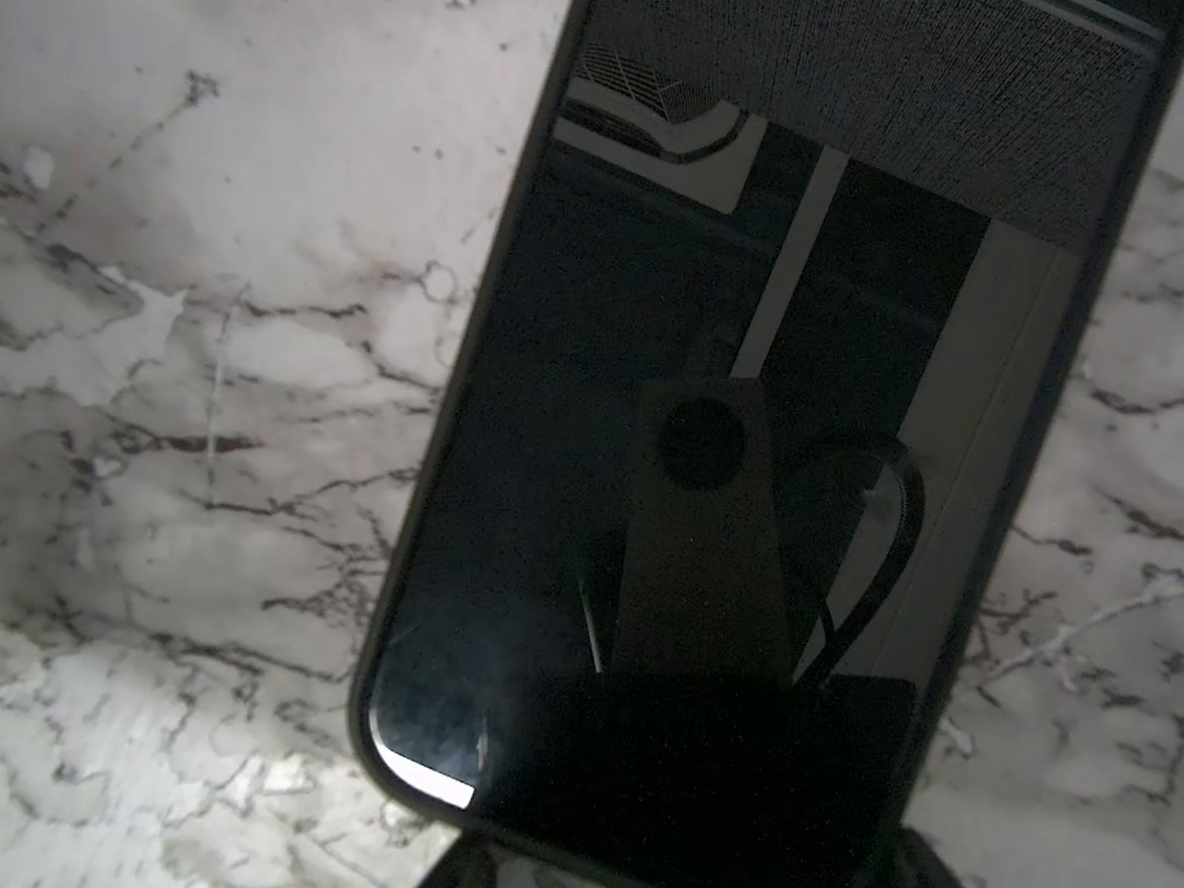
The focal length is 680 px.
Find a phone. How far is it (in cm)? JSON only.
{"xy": [850, 109], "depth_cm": 9.4}
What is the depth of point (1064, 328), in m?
0.095
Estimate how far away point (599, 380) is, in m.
0.096
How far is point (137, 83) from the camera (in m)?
0.096
